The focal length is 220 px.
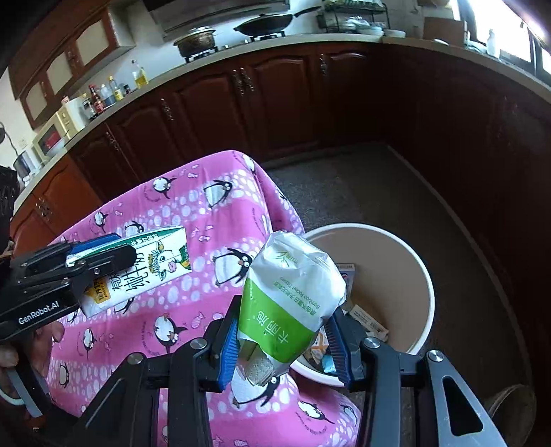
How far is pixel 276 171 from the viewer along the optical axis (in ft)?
4.492

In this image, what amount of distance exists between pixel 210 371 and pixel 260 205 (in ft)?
0.996

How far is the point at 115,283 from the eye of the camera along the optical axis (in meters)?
0.143

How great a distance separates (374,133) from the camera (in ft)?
4.148

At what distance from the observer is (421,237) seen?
817mm

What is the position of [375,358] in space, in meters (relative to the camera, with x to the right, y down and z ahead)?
(0.035, 0.046, 0.060)

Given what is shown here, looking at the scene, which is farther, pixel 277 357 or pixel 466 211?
pixel 466 211

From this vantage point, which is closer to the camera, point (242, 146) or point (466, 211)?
point (466, 211)

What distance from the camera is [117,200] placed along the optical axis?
396mm

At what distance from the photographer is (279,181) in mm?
1298

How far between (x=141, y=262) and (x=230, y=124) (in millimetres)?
1125

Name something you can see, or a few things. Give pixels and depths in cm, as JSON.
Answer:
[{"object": "green-and-white plastic tissue packet", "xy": [293, 296], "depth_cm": 9.2}, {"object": "round beige bin", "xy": [414, 278], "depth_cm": 30.0}]

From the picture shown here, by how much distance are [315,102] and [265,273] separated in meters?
1.235

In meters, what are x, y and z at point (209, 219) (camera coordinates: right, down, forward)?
(-0.104, -0.008, 0.334)

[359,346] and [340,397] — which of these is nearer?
[359,346]

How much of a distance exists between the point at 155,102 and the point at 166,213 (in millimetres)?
957

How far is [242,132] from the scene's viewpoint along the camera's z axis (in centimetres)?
116.7

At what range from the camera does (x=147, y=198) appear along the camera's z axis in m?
0.382
